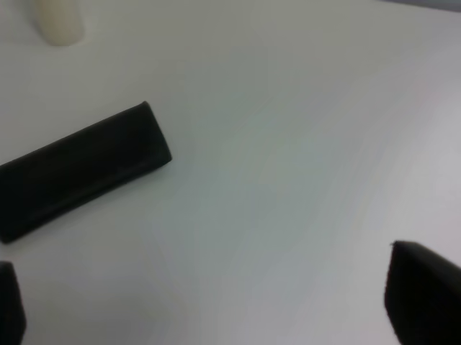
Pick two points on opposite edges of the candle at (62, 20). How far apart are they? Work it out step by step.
Actual span: about 5.0 cm
Edge pixels: (39, 25), (81, 17)
Apparent span = sqrt((81 - 39)^2 + (25 - 17)^2) = 43 px
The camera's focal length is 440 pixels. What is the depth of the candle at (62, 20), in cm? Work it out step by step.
Depth = focal length * actual span / apparent span = 440 * 5.0 / 43 = 51.2 cm
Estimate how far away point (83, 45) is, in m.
0.540
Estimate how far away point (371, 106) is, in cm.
50.2
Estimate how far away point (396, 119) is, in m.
0.492
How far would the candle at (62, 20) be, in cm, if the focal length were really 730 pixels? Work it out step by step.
Depth = focal length * actual span / apparent span = 730 * 5.0 / 43 = 84.9 cm
